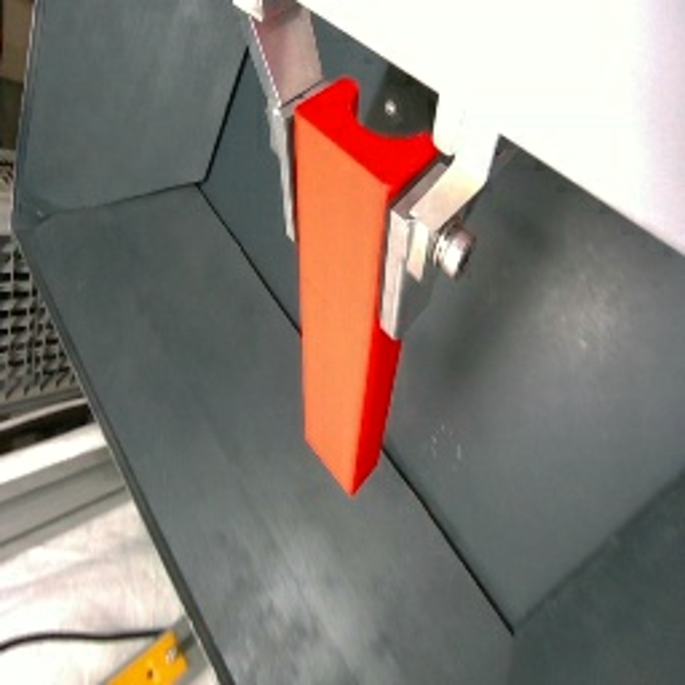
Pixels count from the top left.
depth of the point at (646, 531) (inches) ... 11.2
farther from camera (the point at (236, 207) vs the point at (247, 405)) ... point at (236, 207)
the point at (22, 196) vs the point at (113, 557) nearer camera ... point at (113, 557)
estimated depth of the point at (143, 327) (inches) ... 18.5
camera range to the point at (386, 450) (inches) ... 16.4
